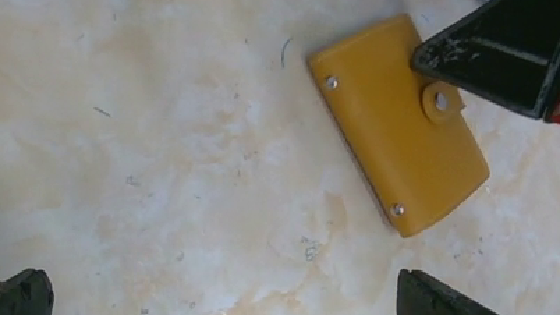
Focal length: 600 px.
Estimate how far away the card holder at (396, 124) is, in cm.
31.3
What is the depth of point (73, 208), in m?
0.242
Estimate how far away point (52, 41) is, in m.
0.246
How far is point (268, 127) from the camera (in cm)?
29.2
